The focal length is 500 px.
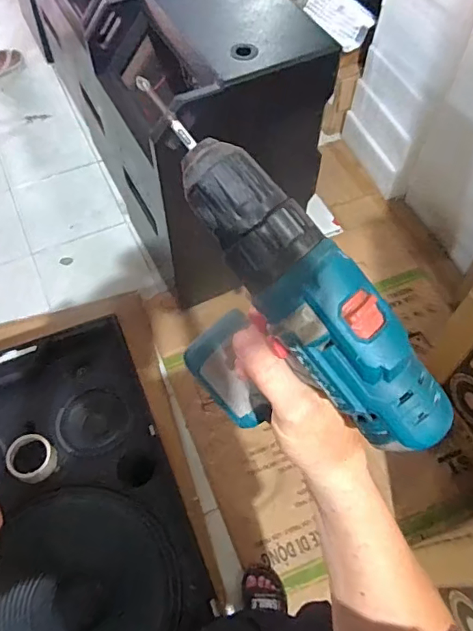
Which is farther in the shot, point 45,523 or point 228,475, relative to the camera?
point 228,475

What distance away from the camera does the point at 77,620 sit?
89.7 centimetres

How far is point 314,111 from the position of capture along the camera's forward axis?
1.370m

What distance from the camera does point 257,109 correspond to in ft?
4.378

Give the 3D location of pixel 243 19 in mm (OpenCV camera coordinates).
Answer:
(18, -770, 1326)

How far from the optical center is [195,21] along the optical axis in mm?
1325

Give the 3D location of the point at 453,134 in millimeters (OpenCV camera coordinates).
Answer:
(756, -627, 1778)

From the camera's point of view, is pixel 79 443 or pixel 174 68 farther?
pixel 174 68

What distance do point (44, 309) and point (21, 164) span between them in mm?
817

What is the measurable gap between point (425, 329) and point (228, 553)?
102.6cm

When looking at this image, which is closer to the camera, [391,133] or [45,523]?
[45,523]

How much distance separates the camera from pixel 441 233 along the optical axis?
201.5 centimetres

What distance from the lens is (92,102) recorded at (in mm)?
1916

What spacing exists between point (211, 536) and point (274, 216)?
1413 mm

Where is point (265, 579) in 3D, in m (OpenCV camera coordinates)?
(0.079, 0.729, 1.351)

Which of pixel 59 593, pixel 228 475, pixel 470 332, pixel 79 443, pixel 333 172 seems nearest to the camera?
pixel 59 593

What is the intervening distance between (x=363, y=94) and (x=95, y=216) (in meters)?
1.236

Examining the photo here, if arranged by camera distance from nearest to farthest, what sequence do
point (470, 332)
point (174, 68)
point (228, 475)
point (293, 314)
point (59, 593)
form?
point (293, 314)
point (59, 593)
point (470, 332)
point (228, 475)
point (174, 68)

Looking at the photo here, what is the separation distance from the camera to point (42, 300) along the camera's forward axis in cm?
187.1

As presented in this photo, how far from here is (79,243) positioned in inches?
78.14

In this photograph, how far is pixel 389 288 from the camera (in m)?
1.871

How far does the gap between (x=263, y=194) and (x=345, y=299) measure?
63 millimetres

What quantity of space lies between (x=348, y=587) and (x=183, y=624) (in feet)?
2.100
